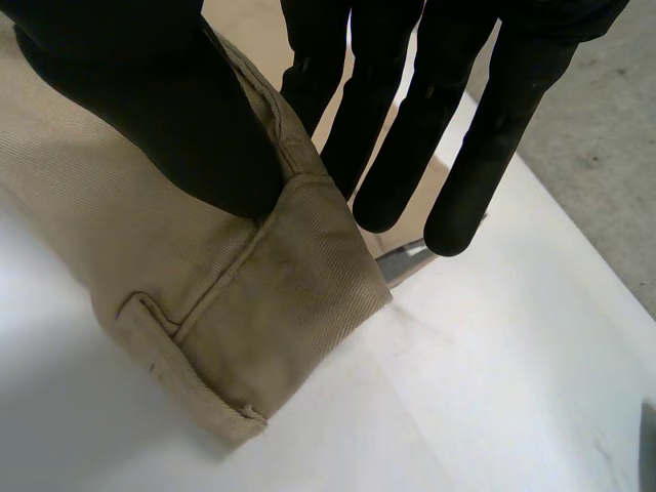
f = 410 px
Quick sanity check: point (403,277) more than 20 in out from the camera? no
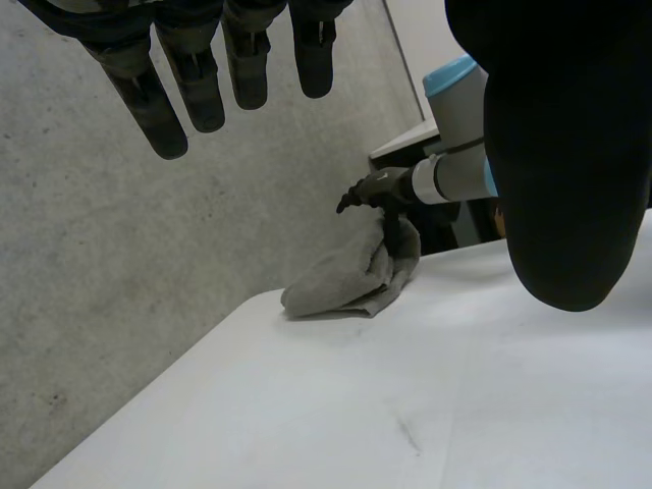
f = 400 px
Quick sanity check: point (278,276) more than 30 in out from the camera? yes
